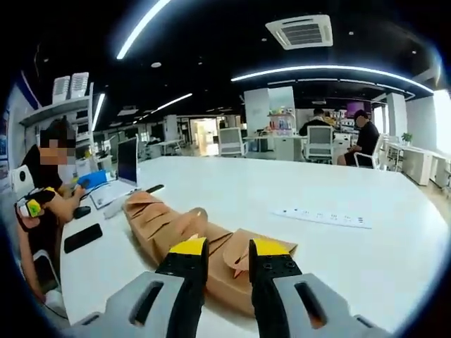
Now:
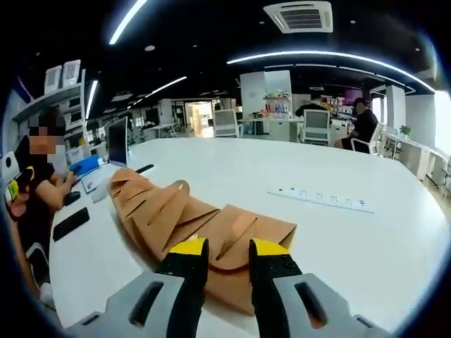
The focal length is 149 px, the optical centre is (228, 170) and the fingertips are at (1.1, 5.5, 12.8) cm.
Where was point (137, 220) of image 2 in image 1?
[158, 242]
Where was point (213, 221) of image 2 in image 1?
[228, 243]
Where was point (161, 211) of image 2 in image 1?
[182, 235]
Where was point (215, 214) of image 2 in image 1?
[229, 237]
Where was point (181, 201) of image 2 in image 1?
[201, 227]
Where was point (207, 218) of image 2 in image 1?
[223, 240]
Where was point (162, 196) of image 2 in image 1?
[183, 221]
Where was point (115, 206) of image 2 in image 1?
[132, 226]
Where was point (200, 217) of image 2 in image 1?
[217, 239]
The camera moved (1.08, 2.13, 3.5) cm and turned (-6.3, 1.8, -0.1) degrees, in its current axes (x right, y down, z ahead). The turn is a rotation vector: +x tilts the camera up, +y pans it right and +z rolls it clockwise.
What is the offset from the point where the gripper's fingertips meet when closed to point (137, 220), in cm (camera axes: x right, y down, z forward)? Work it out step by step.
Match in image 1: (158, 242)
Lens distortion: too large to triangulate
Estimated depth ~ 16.6 cm
Right of the camera ~ -12.4 cm
Down from the camera ~ 6.9 cm
From the fingertips = (right, down, depth) - fingertips = (-12.4, 6.9, 16.6) - (1.1, 5.5, 12.8) = (-13.5, 1.4, 3.8) cm
Between the fingers? no
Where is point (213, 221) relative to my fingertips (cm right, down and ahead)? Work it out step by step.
Match in image 1: (228, 243)
Lens distortion: too large to triangulate
Estimated depth ~ 16.0 cm
Right of the camera ~ -1.7 cm
Down from the camera ~ 5.8 cm
From the fingertips = (right, down, depth) - fingertips = (-1.7, 5.8, 16.0) - (1.1, 5.5, 12.8) = (-2.8, 0.3, 3.2) cm
Between the fingers? no
